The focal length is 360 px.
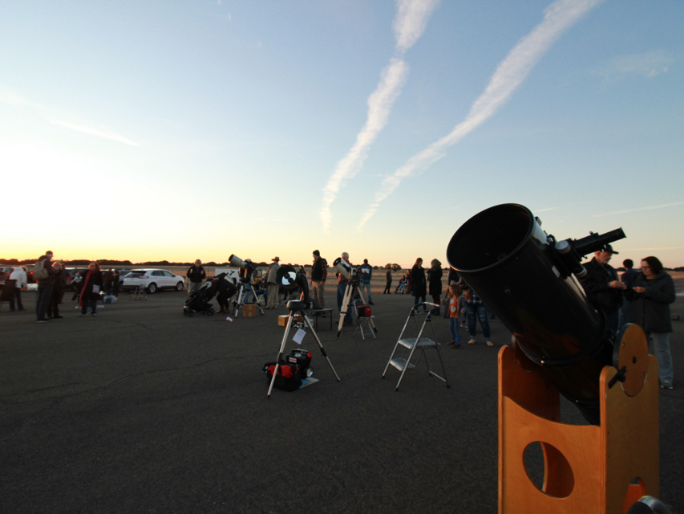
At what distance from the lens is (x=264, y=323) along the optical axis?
34.9 ft

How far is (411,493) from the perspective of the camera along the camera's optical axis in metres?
2.55

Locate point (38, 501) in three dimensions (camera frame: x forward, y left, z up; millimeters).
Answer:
(2424, 2065, -1662)

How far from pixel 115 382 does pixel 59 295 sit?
8358 millimetres

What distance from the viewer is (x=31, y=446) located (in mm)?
3163

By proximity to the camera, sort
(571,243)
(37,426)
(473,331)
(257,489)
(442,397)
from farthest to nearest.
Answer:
(473,331) > (442,397) > (37,426) > (257,489) > (571,243)

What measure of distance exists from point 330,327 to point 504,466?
7691mm

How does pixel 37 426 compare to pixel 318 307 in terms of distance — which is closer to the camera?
pixel 37 426

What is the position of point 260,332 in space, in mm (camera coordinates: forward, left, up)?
(9065, 2064, -1902)

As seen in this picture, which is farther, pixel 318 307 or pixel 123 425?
pixel 318 307

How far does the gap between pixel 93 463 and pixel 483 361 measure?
5.55 m

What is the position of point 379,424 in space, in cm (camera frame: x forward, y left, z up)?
(369, -38, -171)

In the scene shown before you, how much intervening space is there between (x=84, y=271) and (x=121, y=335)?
10257 millimetres

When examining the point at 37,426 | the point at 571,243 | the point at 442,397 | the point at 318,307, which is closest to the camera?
the point at 571,243

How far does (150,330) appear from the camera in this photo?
354 inches

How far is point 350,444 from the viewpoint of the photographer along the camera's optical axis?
3.25 metres

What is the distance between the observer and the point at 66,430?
3503 mm

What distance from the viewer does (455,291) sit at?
302 inches

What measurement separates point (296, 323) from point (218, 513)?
9.61ft

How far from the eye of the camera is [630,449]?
1.78m

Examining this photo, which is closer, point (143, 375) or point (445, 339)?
point (143, 375)

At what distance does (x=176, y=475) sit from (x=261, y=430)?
92 cm

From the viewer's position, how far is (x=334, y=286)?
35.2 meters
